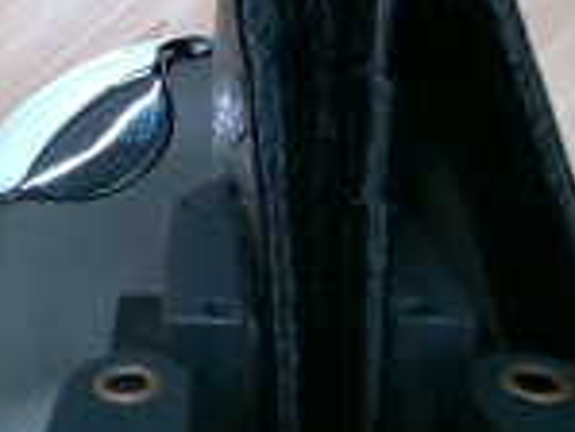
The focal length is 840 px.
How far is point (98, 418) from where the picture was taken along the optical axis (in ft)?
0.224

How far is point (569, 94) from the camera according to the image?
1.109ft

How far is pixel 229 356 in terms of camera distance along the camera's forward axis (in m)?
0.080

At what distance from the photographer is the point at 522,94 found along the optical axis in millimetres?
88

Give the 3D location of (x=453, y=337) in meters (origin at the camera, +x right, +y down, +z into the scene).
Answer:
(0.015, 0.011, 0.081)

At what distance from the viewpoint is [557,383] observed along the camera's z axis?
0.075m

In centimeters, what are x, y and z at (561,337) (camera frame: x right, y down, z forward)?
(2.8, 1.3, 9.1)

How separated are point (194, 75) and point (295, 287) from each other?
12.6 centimetres

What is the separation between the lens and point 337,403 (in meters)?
0.082

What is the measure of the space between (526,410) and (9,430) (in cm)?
14.1

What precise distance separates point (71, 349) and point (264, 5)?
12.8cm

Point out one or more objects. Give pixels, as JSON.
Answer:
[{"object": "wallet", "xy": [364, 32]}]

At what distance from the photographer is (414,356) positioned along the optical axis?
81mm

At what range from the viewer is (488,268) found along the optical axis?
0.320ft
